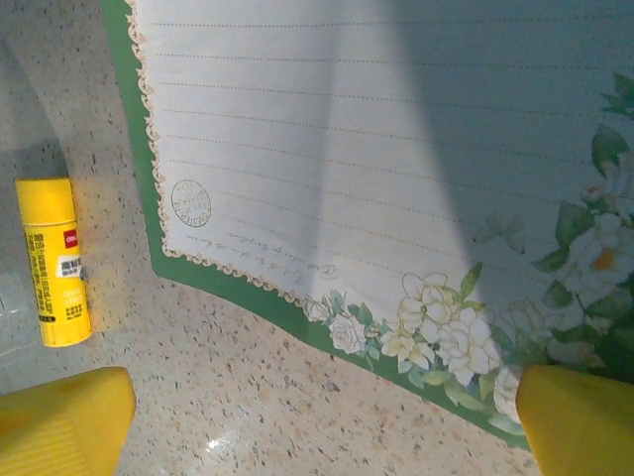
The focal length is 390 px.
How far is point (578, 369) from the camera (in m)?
0.088
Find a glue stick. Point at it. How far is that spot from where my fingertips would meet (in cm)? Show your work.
Where the fingertips would meet: pixel (324, 386), depth ≈ 9.3 cm
Glue stick: pixel (45, 198), depth ≈ 20.6 cm
Forward = object depth − fingertip depth = 20.6 − 9.3 = 11.3 cm
Right of the fingertips ≈ -14.8 cm
Down from the fingertips ≈ -5.8 cm
Straight-line distance = √(forward² + right² + down²) = √(11.3² + (-14.8)² + (-5.8)²) = 19.5 cm
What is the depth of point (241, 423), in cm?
16.8
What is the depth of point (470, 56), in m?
0.090
